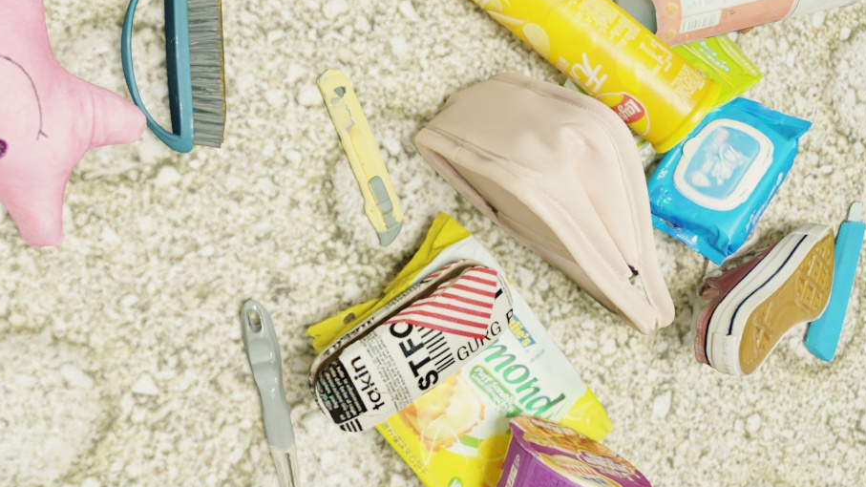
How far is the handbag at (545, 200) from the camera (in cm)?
67.8
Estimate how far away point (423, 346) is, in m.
0.597
